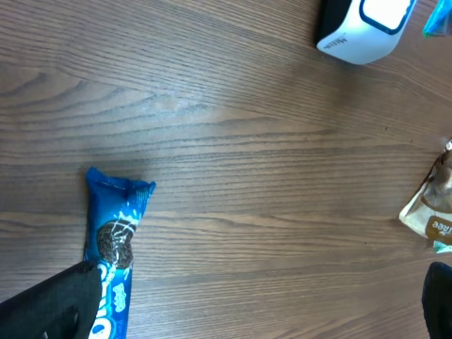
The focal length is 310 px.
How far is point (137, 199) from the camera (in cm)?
27.9
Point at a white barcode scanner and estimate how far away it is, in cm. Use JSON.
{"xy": [362, 24], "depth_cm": 33.9}
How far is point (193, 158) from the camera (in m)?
0.332
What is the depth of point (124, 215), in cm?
27.0
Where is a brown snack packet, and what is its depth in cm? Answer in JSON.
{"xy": [447, 212], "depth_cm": 48.5}
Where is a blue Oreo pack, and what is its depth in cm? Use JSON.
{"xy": [121, 194], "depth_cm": 27.3}
